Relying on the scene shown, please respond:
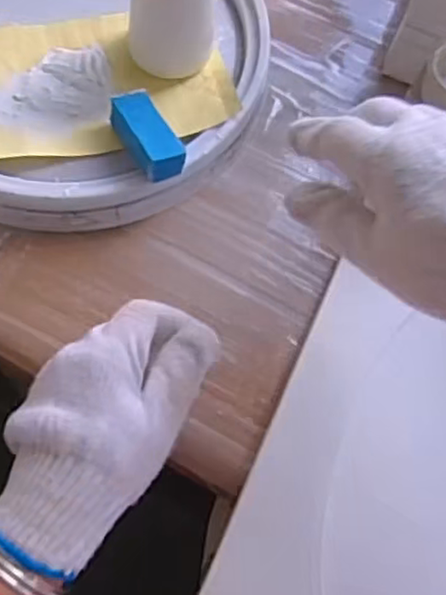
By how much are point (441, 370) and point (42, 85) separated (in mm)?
323

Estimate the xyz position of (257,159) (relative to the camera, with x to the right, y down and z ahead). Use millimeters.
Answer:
(26, -101, 486)

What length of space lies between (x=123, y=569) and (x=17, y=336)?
0.28 meters

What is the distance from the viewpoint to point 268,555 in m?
0.38

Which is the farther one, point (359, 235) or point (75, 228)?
point (75, 228)

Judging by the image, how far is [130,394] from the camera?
0.33 metres

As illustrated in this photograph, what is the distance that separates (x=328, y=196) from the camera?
0.32 meters

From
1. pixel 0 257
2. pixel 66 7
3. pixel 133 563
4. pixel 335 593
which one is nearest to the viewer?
pixel 335 593

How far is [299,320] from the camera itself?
0.44m

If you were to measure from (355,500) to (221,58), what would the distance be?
310 mm

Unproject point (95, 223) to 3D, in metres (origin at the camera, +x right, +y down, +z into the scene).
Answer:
(-0.085, -0.049, 0.438)

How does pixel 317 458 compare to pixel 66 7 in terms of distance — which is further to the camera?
pixel 66 7

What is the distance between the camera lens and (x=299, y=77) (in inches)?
20.35

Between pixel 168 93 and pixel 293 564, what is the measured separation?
1.020 ft

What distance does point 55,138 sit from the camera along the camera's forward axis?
17.45 inches

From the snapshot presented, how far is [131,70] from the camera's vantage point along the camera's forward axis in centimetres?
47.0

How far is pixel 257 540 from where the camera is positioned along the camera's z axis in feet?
1.26

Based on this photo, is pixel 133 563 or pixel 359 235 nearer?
pixel 359 235

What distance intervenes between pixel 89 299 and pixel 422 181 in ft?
0.76

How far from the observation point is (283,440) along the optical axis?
1.340 feet

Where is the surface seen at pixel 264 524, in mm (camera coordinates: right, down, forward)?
(22, 123, 389)

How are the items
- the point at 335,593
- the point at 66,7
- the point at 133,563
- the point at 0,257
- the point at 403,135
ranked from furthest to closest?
the point at 133,563 → the point at 66,7 → the point at 0,257 → the point at 335,593 → the point at 403,135

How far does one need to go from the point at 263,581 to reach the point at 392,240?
0.661 feet
